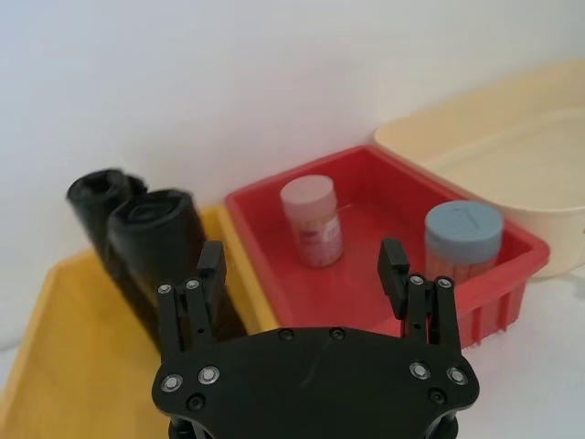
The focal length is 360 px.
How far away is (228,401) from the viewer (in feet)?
0.32

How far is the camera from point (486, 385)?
25.3cm

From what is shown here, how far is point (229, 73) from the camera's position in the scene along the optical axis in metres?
0.35

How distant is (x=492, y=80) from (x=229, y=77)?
1.311 feet

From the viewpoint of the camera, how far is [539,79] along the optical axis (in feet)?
1.76

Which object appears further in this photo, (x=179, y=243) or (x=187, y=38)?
(x=187, y=38)

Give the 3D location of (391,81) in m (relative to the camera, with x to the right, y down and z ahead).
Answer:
(0.125, -0.174, 0.449)

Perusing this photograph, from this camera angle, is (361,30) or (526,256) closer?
(526,256)

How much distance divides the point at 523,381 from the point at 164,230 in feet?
0.86

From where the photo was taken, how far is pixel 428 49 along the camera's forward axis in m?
0.46

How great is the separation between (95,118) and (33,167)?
0.07 metres

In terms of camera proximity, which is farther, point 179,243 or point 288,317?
point 288,317

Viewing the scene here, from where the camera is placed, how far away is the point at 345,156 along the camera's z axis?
0.44 metres

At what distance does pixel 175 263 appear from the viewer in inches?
7.82

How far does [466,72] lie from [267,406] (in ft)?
1.76

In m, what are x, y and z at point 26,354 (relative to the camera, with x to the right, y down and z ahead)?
(-0.202, 0.102, 0.271)

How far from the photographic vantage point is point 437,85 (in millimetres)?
484
